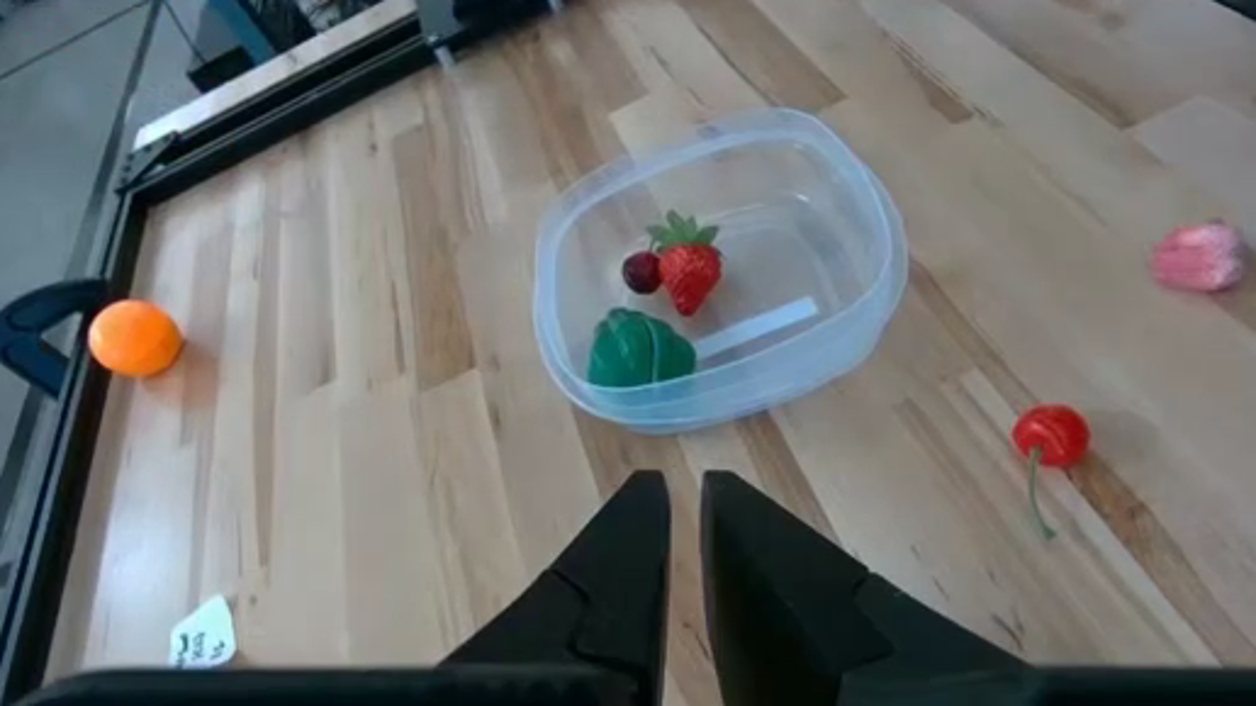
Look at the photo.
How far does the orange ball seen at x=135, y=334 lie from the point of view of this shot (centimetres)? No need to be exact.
About 52 cm.
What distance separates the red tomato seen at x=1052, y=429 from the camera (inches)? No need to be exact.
About 11 in.
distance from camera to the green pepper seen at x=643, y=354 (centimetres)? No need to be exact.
About 36 cm.
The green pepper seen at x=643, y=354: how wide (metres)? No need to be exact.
About 0.04 m.
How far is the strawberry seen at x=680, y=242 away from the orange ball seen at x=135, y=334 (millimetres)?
About 371 mm.
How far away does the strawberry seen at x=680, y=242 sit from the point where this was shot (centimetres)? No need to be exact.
About 41 cm.
